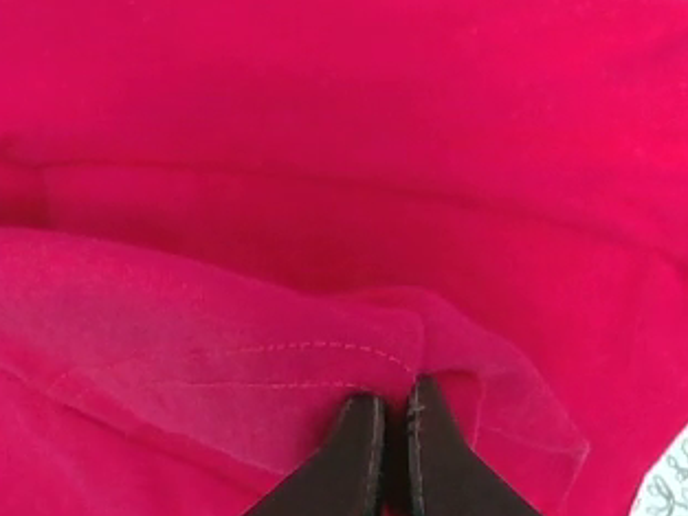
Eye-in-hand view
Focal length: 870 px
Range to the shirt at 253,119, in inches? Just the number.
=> 9.7
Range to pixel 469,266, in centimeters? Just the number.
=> 25.0
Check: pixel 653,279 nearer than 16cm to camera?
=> no
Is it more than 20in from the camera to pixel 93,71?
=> no
